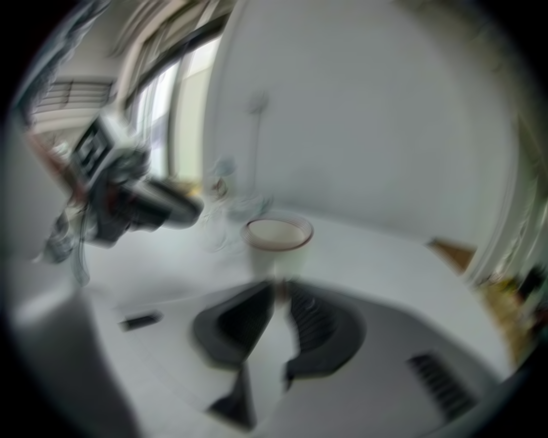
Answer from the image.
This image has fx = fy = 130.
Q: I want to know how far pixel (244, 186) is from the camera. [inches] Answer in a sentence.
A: Pixel (244, 186) is at a depth of 27 in.
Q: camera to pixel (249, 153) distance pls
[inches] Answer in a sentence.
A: By my estimate, pixel (249, 153) is 24 in from the camera.
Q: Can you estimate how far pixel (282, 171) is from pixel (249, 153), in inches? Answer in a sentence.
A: The vector from pixel (249, 153) to pixel (282, 171) has a length of 8 in.
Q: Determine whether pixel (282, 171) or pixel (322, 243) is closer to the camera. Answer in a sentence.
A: When pixel (282, 171) and pixel (322, 243) are compared by distance to the camera, the closer is pixel (322, 243).
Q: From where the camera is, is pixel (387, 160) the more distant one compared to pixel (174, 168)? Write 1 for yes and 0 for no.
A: 0
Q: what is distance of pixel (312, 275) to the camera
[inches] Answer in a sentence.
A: The image puts pixel (312, 275) at a depth of 9 in.
